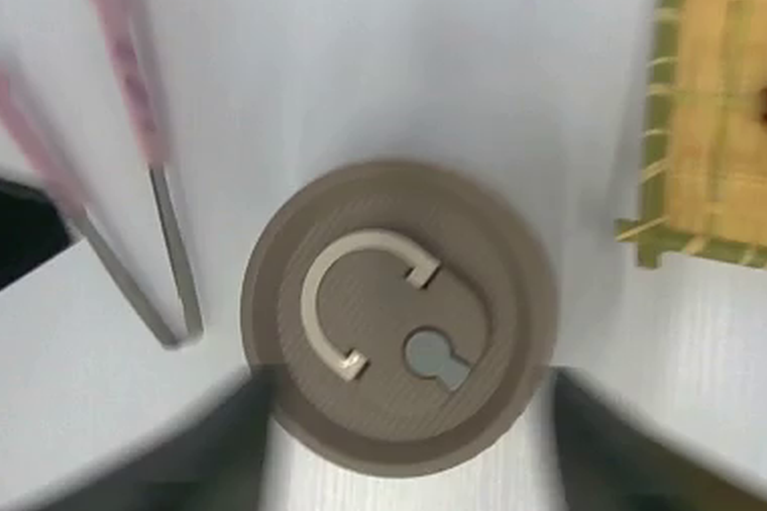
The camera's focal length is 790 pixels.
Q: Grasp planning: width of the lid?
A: 116 millimeters.
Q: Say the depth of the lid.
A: 285 millimeters.
